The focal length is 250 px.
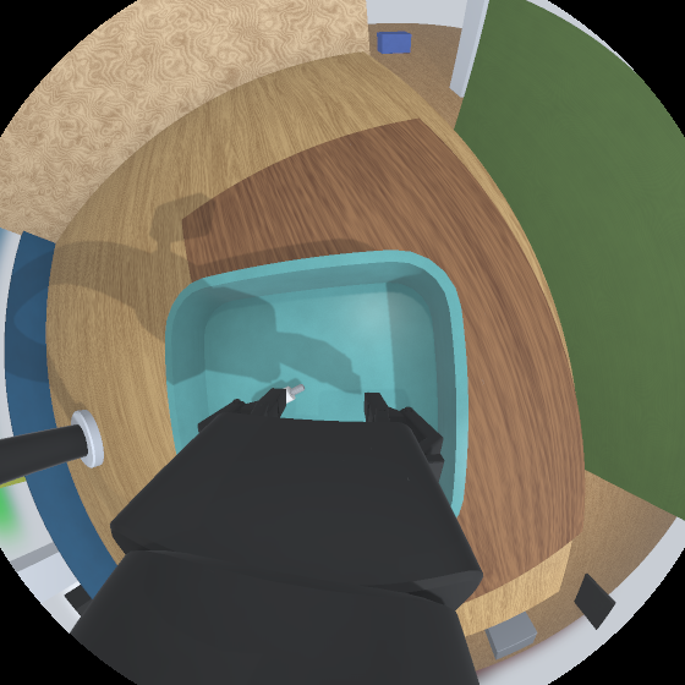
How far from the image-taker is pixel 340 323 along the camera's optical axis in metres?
0.187

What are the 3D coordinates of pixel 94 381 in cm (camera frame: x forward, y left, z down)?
(22.3, 35.1, 5.5)

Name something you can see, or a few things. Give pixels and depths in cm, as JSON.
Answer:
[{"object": "tray", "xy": [325, 345], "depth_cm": 18.7}]

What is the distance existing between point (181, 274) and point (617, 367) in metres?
0.698

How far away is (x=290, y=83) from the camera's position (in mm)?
222

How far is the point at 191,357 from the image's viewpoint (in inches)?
7.06

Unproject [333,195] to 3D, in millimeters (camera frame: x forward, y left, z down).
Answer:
(198, 8, -134)

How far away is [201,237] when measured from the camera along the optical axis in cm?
21.1

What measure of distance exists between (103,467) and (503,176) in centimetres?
97.1

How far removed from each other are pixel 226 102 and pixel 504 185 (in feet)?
1.995

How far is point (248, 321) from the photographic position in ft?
0.640

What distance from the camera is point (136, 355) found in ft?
0.700

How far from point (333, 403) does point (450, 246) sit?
0.159 meters

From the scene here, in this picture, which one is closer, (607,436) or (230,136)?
(230,136)

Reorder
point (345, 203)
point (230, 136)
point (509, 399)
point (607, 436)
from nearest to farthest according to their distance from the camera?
point (509, 399)
point (345, 203)
point (230, 136)
point (607, 436)

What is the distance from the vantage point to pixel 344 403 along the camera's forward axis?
18.3 cm

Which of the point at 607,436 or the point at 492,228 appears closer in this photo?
the point at 492,228

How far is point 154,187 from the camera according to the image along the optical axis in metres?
0.232
